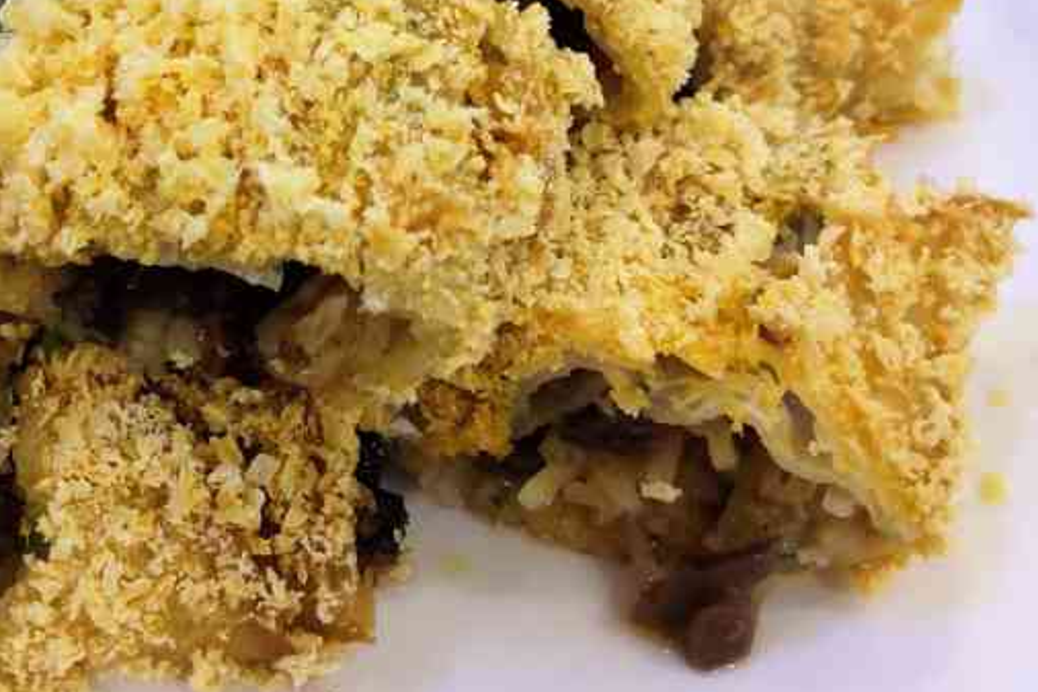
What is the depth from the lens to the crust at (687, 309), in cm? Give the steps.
Opposite edges: (426, 391), (951, 515)
Actual span parallel to the image plane ≈ 6.8 cm
Apparent span = √((951 − 426)² + (515 − 391)²) = 539 px
Focal length ≈ 1490 px
Distance = focal length × actual span ÷ apparent span = 1490 × 6.8 ÷ 539 = 18.8 cm
